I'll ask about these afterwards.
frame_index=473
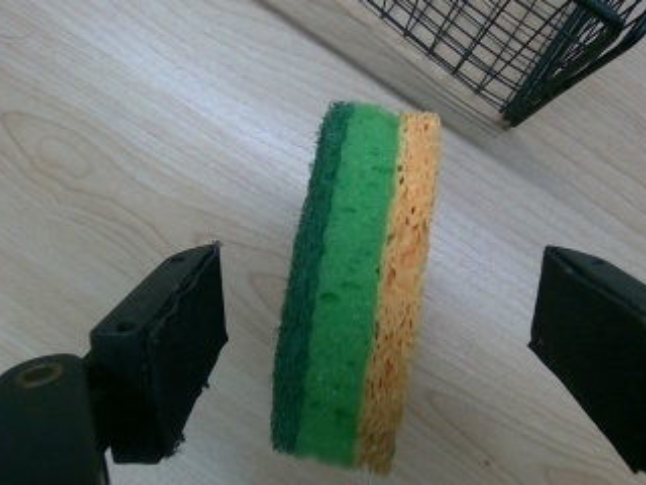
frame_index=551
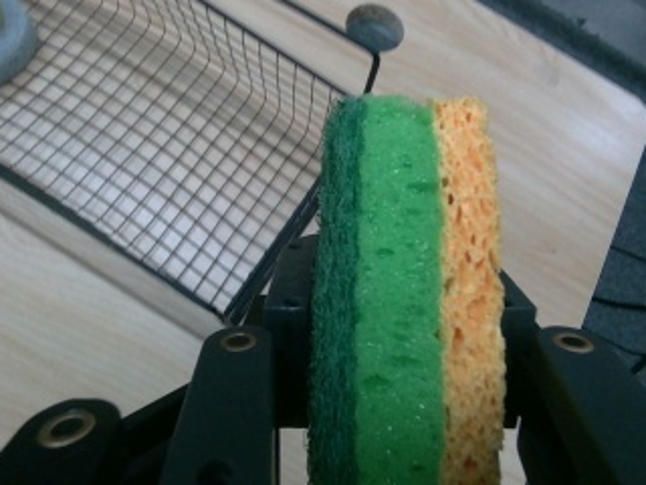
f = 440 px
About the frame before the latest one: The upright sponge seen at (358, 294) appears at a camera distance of 0.082 meters.
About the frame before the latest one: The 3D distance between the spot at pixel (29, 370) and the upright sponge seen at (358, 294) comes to 0.053 meters.
